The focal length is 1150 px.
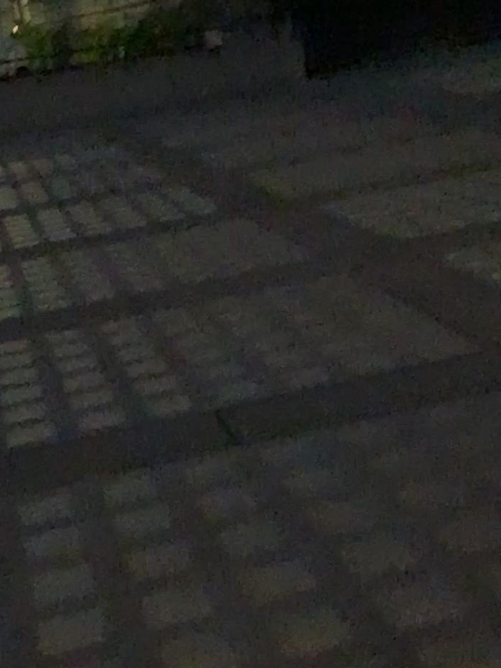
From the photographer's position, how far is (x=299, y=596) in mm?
2872

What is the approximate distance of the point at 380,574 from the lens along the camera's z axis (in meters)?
2.93

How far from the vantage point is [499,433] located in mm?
3739

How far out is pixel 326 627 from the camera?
270cm

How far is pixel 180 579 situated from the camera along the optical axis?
119 inches

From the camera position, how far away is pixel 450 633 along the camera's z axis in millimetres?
2613

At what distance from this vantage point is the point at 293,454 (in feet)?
12.4
